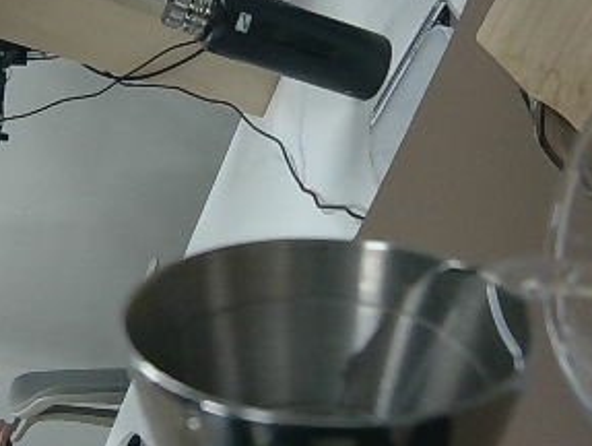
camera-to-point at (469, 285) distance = 0.206 m
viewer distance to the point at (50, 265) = 2.788 m
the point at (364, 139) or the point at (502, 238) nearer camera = The point at (502, 238)
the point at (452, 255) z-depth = 0.558 m
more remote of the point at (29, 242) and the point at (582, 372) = The point at (29, 242)
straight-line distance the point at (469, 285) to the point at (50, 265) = 2.692 m
